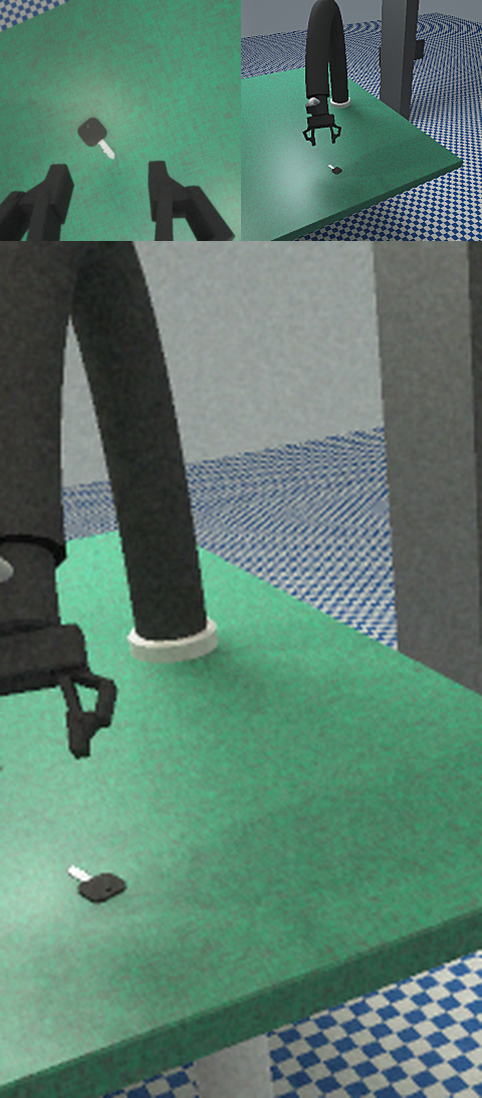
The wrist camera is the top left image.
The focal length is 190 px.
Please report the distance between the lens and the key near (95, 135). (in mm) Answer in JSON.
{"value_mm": 210}
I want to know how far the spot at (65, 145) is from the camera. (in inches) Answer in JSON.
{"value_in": 8.5}
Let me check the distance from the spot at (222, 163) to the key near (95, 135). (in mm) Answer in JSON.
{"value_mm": 138}
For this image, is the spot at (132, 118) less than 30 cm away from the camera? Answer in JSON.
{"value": true}
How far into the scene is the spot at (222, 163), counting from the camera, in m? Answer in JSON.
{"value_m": 0.196}
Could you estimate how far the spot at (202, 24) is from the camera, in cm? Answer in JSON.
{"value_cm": 20.6}
